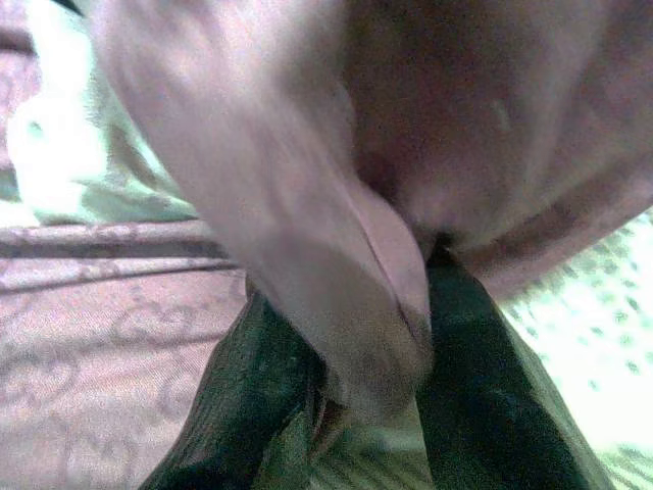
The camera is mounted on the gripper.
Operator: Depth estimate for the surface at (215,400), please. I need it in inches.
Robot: 2.3
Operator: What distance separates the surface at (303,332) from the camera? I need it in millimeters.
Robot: 64
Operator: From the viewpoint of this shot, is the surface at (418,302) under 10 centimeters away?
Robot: Yep
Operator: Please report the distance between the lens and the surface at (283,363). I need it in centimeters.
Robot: 6.1
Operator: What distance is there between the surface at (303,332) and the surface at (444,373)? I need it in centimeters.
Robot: 2.2
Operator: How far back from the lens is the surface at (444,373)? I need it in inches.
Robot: 2.4
